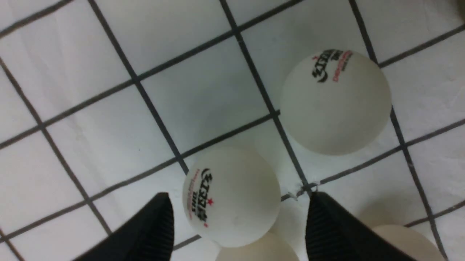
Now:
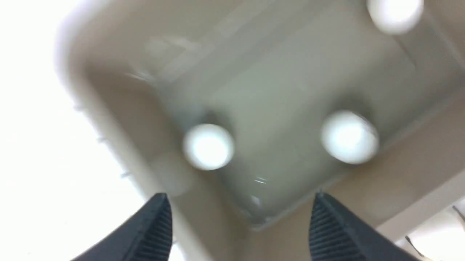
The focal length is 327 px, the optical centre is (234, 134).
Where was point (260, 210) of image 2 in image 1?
out of view
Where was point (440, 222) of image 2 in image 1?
out of view
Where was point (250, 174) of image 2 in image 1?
out of view
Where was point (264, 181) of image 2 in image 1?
out of view
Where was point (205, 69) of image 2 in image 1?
out of view
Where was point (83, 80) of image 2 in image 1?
out of view
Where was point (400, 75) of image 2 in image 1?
out of view
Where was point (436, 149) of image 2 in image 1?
out of view
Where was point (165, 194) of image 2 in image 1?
on the gripper
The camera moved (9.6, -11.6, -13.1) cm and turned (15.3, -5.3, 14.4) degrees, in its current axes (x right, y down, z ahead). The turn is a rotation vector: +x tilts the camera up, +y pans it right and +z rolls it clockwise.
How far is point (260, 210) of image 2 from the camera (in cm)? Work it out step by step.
Match in image 1: out of view, so can't triangulate
Depth ≈ 27.1 cm
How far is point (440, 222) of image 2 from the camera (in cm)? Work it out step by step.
Match in image 1: out of view, so can't triangulate
Depth ≈ 23.3 cm
